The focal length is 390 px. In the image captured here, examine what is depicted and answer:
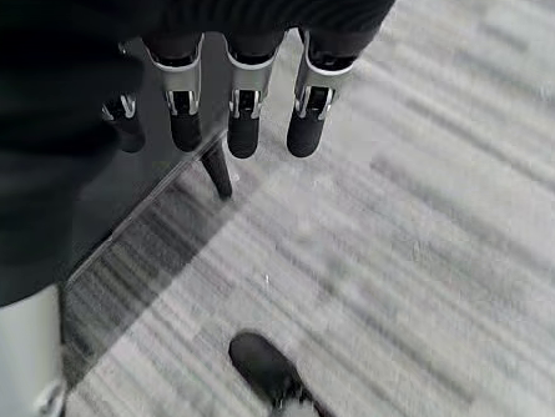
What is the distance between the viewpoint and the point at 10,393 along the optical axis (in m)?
0.07

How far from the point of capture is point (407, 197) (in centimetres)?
66.0

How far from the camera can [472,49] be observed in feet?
2.48

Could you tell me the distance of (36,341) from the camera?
0.241 ft

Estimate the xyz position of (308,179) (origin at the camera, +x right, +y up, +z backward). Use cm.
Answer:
(5.0, 4.8, -67.7)

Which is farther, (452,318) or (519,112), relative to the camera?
(519,112)

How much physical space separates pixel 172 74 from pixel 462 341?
0.57 meters

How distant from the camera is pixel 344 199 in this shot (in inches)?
26.07

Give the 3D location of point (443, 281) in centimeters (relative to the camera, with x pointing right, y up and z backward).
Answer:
(23.6, -10.8, -61.1)

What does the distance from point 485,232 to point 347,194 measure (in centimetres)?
20.2

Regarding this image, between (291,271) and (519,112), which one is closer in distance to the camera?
(291,271)

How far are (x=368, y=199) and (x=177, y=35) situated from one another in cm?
59.9

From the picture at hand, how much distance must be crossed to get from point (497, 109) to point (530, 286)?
28.6 cm

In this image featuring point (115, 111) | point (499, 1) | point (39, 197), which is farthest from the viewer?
point (499, 1)

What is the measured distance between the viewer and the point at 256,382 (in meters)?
0.54

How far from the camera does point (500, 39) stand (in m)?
0.76

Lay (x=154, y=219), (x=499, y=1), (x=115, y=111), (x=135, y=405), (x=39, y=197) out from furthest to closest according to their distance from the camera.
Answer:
(x=499, y=1) > (x=154, y=219) > (x=135, y=405) > (x=115, y=111) > (x=39, y=197)

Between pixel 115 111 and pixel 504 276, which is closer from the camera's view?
pixel 115 111

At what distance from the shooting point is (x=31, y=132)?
5.6cm

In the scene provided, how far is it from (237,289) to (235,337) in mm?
76

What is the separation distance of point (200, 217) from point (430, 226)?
1.176ft

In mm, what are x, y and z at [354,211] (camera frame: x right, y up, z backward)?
(120, -6, -653)

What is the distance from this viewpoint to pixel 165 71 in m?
0.15
